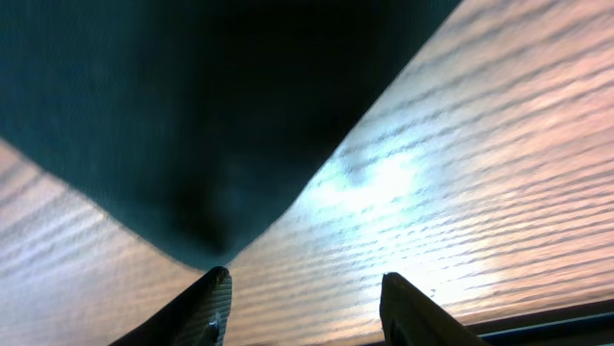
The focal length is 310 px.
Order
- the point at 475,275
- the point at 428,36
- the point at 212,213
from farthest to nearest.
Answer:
the point at 475,275, the point at 212,213, the point at 428,36

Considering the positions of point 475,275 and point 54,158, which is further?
point 475,275

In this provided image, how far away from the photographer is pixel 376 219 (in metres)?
0.123

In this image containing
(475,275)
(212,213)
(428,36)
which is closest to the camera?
(428,36)

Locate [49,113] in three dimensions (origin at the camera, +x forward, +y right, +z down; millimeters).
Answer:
(96, -81, -19)

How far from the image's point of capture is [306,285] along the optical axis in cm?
14.7

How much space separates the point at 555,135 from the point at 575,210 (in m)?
0.039

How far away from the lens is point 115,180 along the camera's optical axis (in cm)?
11.0

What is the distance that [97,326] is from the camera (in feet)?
0.547

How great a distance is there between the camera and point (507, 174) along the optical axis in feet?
0.365

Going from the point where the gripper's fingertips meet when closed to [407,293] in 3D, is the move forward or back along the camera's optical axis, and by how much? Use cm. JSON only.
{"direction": "back", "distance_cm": 1.9}

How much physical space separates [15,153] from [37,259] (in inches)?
2.27

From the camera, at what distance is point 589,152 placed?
0.348 feet

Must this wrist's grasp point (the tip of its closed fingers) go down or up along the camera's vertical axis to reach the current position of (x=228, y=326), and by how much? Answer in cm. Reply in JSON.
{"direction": "down", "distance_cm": 4.8}

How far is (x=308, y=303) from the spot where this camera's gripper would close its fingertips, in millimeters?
66

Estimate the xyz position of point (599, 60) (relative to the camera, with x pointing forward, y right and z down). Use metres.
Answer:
(0.089, 0.084, -0.033)

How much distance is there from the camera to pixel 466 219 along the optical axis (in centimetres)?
12.3

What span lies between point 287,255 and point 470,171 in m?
0.080

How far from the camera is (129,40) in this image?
0.084 metres

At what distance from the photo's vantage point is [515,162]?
0.356 ft

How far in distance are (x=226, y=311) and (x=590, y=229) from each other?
0.145 metres

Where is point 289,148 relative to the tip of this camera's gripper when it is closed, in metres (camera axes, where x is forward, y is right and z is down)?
(0.008, -0.005, -0.042)

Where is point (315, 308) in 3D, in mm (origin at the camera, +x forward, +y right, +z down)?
(156, 4, 67)

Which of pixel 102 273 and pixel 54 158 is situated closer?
pixel 54 158

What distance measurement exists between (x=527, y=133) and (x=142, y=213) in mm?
140

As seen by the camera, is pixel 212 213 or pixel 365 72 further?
pixel 212 213

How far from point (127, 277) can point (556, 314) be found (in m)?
0.214
